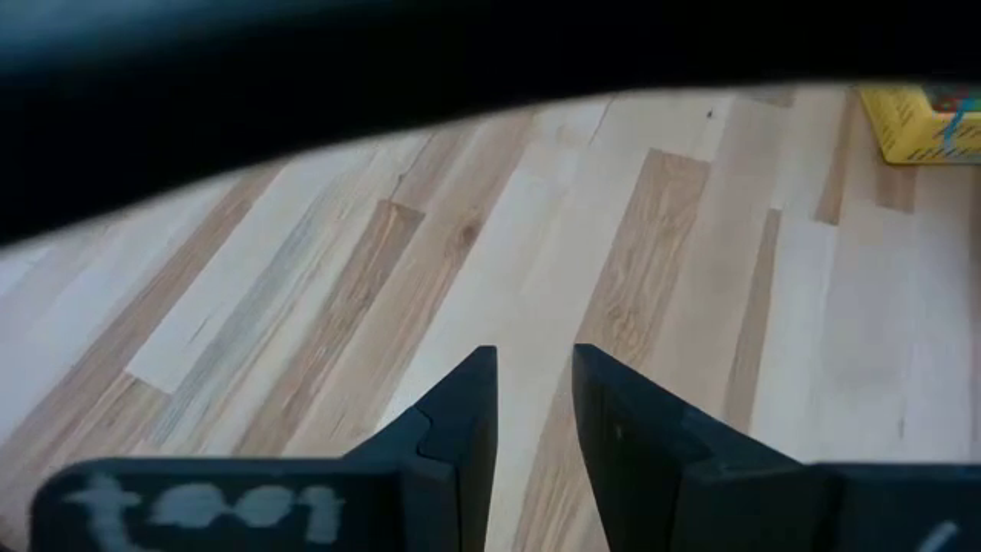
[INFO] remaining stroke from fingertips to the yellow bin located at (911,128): 0.238 m
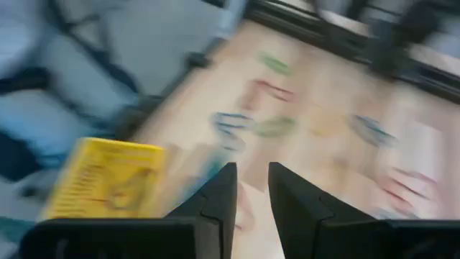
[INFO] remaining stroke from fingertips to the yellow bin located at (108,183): 0.198 m
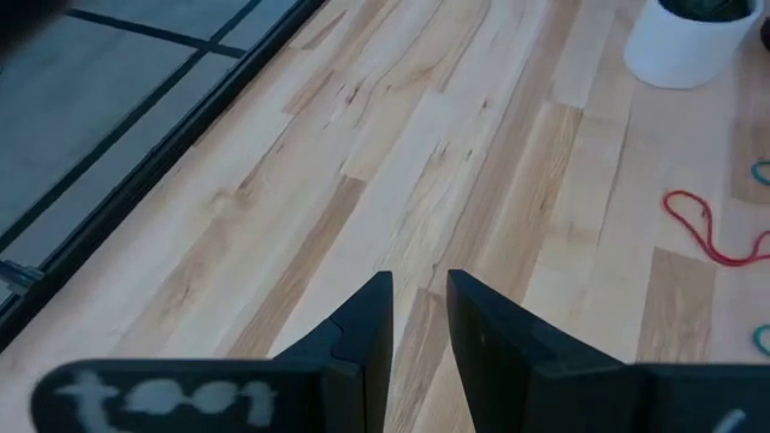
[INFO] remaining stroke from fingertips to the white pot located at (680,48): 0.332 m
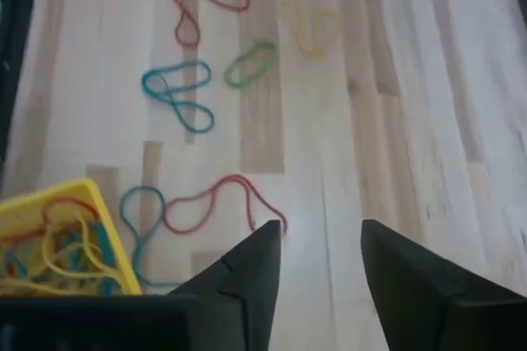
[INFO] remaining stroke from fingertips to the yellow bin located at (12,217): 0.083 m
